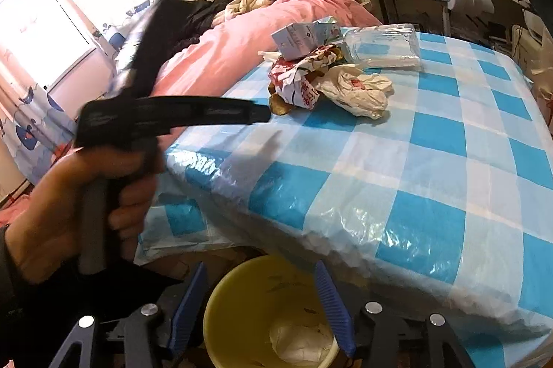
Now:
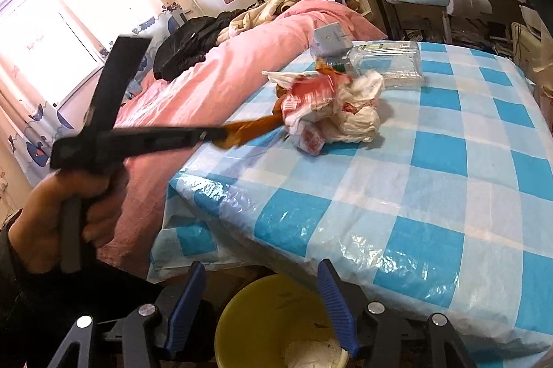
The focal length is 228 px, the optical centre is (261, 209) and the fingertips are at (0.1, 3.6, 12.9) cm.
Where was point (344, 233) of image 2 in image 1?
[344, 205]
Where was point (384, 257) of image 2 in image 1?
[386, 230]
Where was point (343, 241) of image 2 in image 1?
[343, 213]
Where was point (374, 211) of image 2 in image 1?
[374, 184]
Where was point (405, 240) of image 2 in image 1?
[407, 213]
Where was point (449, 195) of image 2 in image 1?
[449, 173]
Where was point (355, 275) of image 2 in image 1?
[356, 248]
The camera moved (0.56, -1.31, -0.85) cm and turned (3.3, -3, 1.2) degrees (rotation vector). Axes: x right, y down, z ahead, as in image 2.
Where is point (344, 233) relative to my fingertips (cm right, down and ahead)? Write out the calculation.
Same point in image 1: (344, 205)
Lens distortion: too large to triangulate
Depth by eye ≈ 15.9 cm
Right of the camera ≈ 6.1 cm
Down from the camera ≈ 1.8 cm
Offset = (right, down, depth) - fingertips = (6.1, 1.8, 15.9) - (0.1, 3.6, 12.9) = (6.0, -1.8, 3.0) cm
Between the fingers? no
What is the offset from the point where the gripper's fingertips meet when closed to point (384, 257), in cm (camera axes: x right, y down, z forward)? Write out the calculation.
Same point in image 1: (386, 230)
Lens distortion: significant, but it mostly cancels in the depth
With the camera's turn undone = (386, 230) rotated by (-3.3, 3, -1.2) degrees = (404, 241)
Shift in x = 404 - 384 = 20 px
Pixels from centre = 404 - 261 = 143 px
Depth = (focal length * move right - pixels from centre * move ahead) / shift = (228 * 0.56 - 143 * (-0.85)) / 20 = (127.68 - (-121.55)) / 20 = 249.23 / 20 = 12.5 cm
Right of the camera ≈ 7.7 cm
Down from the camera ≈ 3.0 cm
Offset = (right, down, depth) - fingertips = (7.7, 3.0, 12.5) - (0.1, 3.6, 12.9) = (7.6, -0.6, -0.4) cm
Between the fingers? no
